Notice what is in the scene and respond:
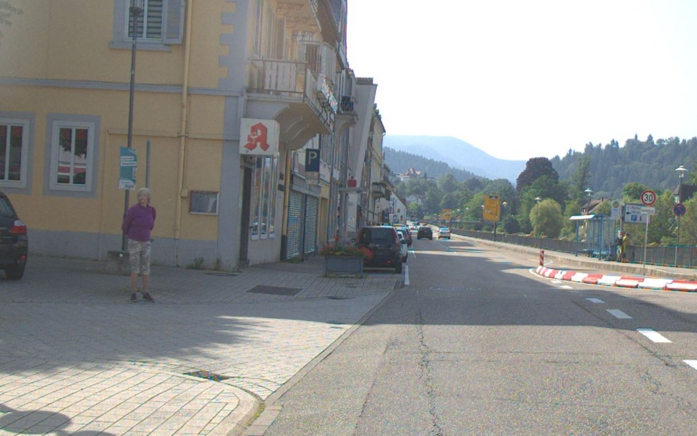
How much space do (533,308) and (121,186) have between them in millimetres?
9214

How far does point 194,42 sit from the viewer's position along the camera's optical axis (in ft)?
74.2

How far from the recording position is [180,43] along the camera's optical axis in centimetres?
2254

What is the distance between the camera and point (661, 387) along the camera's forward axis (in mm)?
8473

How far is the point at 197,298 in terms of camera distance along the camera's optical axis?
1650 centimetres

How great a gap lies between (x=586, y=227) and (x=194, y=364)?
5365 cm

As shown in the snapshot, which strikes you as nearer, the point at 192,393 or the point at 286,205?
the point at 192,393

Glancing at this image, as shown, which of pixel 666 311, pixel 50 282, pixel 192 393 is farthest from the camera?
pixel 50 282

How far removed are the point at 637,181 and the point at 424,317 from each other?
23.9 m

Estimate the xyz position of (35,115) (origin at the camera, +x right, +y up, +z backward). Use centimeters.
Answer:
(-745, 234, -2324)

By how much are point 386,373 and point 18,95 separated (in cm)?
1681

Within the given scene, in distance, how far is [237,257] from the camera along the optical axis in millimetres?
22654

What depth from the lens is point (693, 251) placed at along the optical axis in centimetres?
3883

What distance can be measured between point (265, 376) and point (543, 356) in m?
3.24

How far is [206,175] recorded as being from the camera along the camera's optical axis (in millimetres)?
22574

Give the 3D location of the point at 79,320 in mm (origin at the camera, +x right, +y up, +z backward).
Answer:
(-3528, -1288, -12758)

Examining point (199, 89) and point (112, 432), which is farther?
point (199, 89)

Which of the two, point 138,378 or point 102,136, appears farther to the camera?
point 102,136

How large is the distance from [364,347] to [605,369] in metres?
3.11

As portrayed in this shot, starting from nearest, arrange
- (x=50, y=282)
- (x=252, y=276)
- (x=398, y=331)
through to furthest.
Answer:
(x=398, y=331) → (x=50, y=282) → (x=252, y=276)

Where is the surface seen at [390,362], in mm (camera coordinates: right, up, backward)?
(447, -1476, -10013)

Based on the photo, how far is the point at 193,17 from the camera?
22.7 m

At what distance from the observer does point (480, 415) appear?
7208mm
